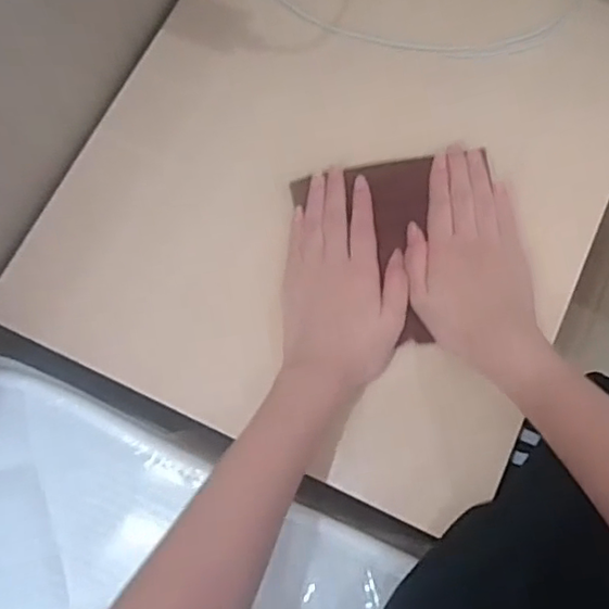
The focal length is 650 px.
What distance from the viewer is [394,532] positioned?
443 mm

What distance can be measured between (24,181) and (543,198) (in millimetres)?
410

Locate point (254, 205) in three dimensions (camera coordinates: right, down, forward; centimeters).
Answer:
(-3.9, -8.3, 54.3)

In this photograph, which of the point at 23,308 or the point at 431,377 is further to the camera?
the point at 23,308

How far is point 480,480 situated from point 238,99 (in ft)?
1.15

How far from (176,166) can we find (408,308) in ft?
0.70

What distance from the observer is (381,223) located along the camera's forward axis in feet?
1.57

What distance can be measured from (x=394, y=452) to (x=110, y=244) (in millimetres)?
256

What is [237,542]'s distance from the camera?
35.3 cm

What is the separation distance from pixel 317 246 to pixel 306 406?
0.12m

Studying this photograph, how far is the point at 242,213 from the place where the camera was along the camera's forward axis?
539 mm

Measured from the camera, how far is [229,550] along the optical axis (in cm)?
34.8

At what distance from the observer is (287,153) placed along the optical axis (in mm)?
547

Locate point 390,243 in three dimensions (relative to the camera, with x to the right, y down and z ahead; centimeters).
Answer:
(6.5, -4.6, 47.4)

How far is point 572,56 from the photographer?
1.697 ft

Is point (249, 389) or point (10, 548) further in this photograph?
point (249, 389)

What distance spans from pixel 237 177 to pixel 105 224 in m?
0.11

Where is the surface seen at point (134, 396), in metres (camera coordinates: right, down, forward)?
(-0.119, 0.065, 0.489)

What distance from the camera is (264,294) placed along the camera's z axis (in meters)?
0.55

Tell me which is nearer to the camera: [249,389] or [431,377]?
[431,377]

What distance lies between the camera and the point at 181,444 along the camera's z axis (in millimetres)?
473
